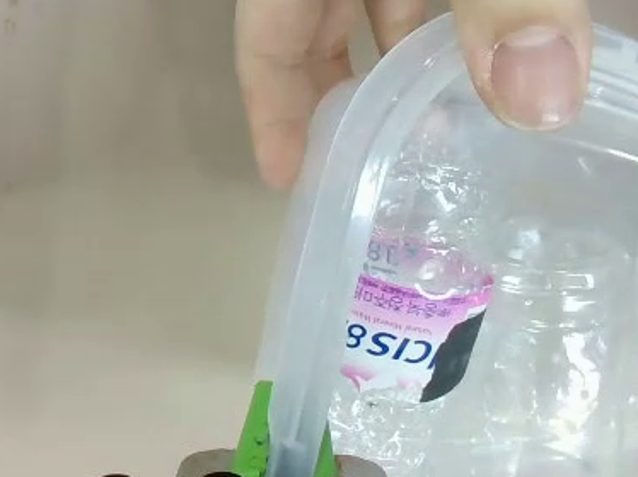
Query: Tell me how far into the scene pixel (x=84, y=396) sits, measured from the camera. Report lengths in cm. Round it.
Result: Approx. 33 centimeters.
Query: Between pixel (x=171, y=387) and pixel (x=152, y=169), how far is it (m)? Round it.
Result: Approx. 0.13 meters.
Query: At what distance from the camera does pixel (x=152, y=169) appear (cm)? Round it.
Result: Approx. 29 centimeters.
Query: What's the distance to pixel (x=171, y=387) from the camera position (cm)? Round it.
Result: Approx. 34 centimeters.
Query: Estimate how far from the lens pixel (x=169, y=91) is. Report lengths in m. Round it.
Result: Approx. 0.28 meters.
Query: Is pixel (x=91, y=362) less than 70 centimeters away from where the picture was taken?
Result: Yes.
